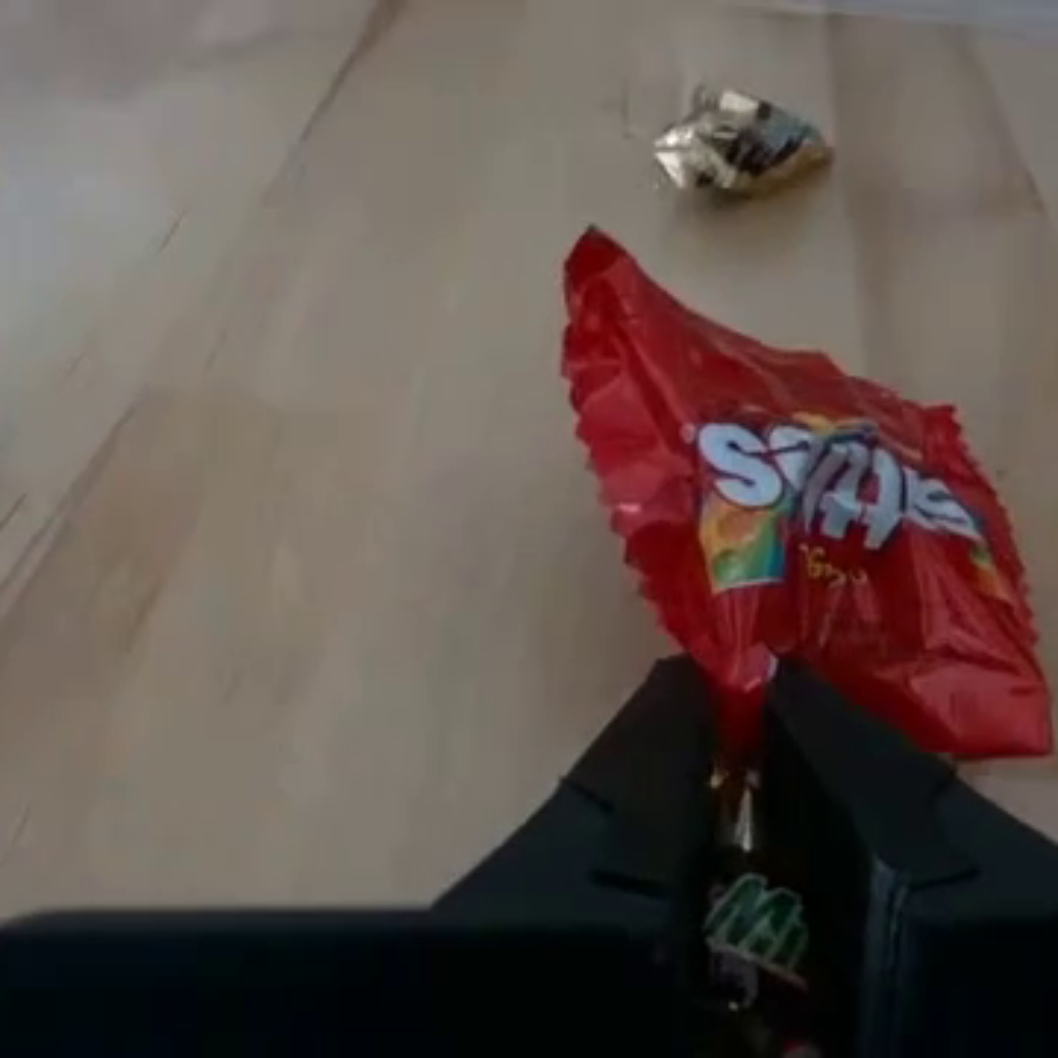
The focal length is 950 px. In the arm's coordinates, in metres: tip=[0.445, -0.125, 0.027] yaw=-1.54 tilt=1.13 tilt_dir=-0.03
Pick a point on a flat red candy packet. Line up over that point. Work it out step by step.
Flat red candy packet: pixel (836, 536)
Going straight down, the gripper lands at: (714, 702)
Error right in the picture ≈ 0.011 m
Error up in the picture ≈ 0.009 m
Picture right, in the arm's axes = (cos(yaw), sin(yaw)) = (cos(-1.54), sin(-1.54)) = (0.031, -1.000)
Picture up, in the arm's axes = (-sin(yaw), cos(yaw)) = (1.000, 0.031)
Move = error right · picture right + error up · picture up = 0.011 · (0.031, -1.000) + 0.009 · (1.000, 0.031) = (0.009, -0.011) m
Target = tip + move = (0.445, -0.125) + (0.009, -0.011) = (0.454, -0.136) m
Length of the move = √(0.009² + (-0.011)²) = 0.014 m
Lined up before moving (within 0.02 m)? 0.014 < 0.02, so yes
